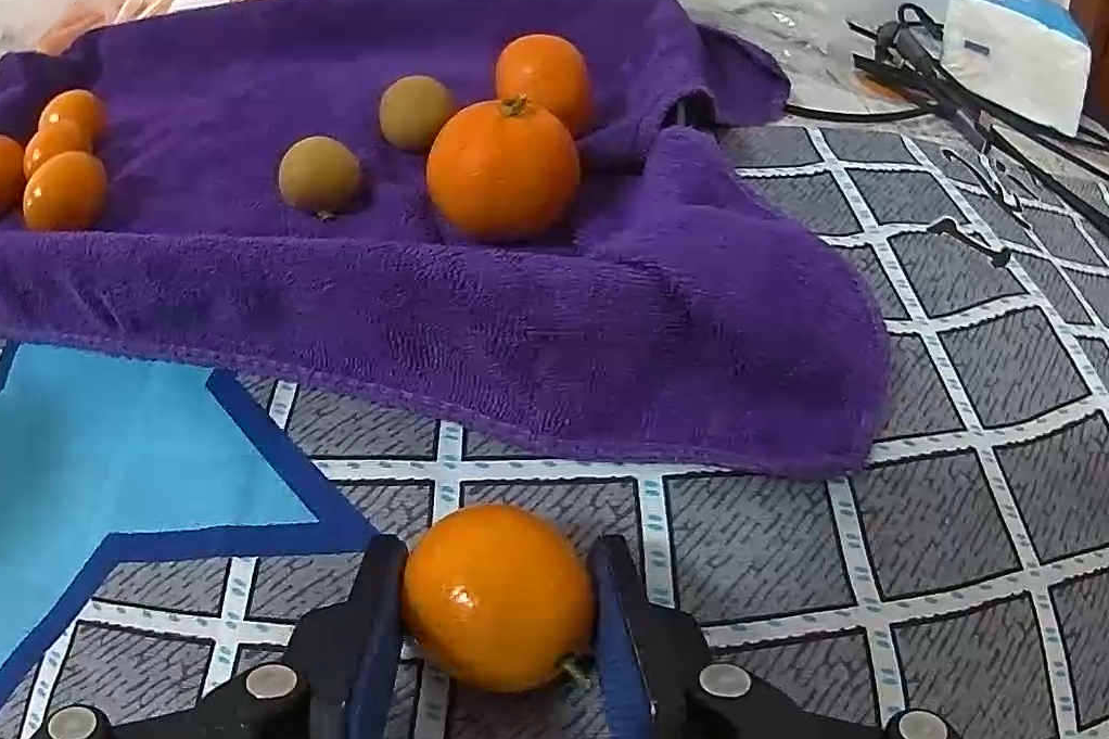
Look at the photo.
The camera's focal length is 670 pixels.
To fit around the orange at pixel [493, 588], the fingers should spread 2.9 cm.
Of the orange at pixel [493, 588] and the purple towel, the camera is farther from the purple towel.
The orange at pixel [493, 588] and the purple towel at pixel [686, 325] sit about 6.2 cm from each other.
